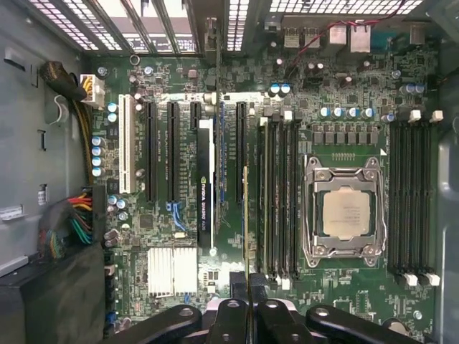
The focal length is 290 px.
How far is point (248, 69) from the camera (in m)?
0.259
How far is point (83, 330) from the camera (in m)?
0.202
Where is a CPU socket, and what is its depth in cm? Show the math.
Pixel: (344, 214)
Opposite edges: (343, 168), (343, 257)
Size in pixels = 257 - 168 = 89 px
True size ≈ 8.3 cm
Depth = focal length * true size / size in pixels = 290 * 8.3 / 89 = 27.0 cm
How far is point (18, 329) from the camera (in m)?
0.143
